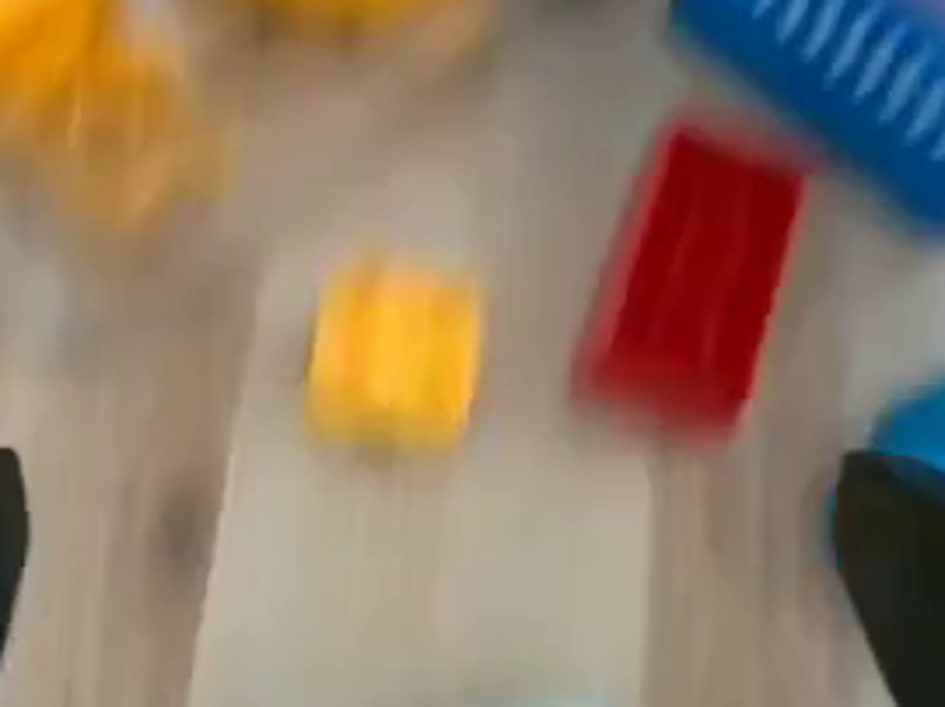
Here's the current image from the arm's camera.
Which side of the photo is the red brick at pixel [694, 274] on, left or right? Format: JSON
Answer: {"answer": "right"}
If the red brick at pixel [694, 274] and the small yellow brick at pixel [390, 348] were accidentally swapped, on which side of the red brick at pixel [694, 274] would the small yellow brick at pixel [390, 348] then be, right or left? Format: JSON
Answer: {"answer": "right"}
